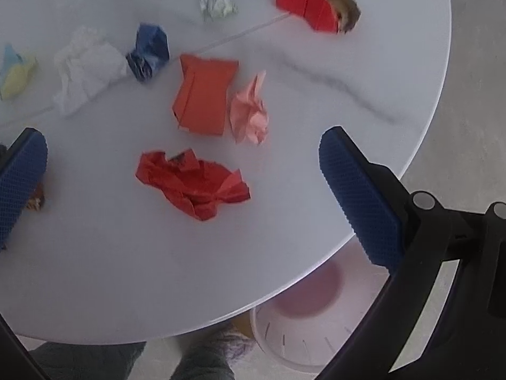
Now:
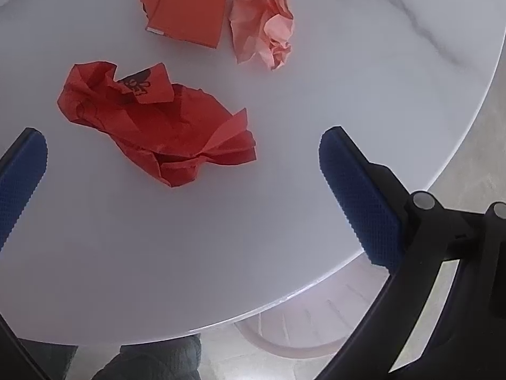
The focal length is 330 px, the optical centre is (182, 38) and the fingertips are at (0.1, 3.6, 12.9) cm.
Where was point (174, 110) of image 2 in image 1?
[200, 173]
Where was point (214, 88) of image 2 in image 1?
[222, 160]
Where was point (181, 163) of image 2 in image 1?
[206, 205]
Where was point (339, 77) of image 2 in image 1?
[301, 145]
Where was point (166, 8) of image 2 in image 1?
[189, 114]
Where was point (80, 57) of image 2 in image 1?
[141, 149]
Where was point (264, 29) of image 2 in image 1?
[250, 121]
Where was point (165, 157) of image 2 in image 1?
[197, 198]
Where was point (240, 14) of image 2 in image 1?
[235, 113]
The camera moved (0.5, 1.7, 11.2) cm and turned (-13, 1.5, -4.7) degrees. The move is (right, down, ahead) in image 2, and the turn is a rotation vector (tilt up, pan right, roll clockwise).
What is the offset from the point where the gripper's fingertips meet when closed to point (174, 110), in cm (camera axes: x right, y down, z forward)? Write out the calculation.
Match in image 1: (200, 173)
Lens distortion: too large to triangulate
Estimated depth ≈ 12.7 cm
Right of the camera = (x - centre x) × depth / focal length = (174 - 182) × 12.7 / 330 = -0.3 cm
Down from the camera = (y - centre y) × depth / focal length = (110 - 38) × 12.7 / 330 = 2.8 cm
Offset = (right, down, depth) - fingertips = (-0.3, 2.8, 12.7) - (0.1, 3.6, 12.9) = (-0.4, -0.8, -0.2) cm
Would closing now pinch that exact spot? yes
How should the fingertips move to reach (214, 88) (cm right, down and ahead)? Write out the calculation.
Match in image 1: (222, 160)
Lens distortion: small
Corrected for the turn = (222, 160) rotated by (13, -1.5, 4.7) degrees = (205, 82)
Shift in x = 205 - 214 = -9 px, too small to triangulate
Estimated depth ≈ 17.3 cm
Right of the camera = (x - centre x) × depth / focal length = (214 - 182) × 17.3 / 330 = 1.7 cm
Down from the camera = (y - centre y) × depth / focal length = (88 - 38) × 17.3 / 330 = 2.6 cm
Offset = (right, down, depth) - fingertips = (1.7, 2.6, 17.3) - (0.1, 3.6, 12.9) = (1.6, -1.0, 4.4) cm
Would closing now pinch that exact spot? no
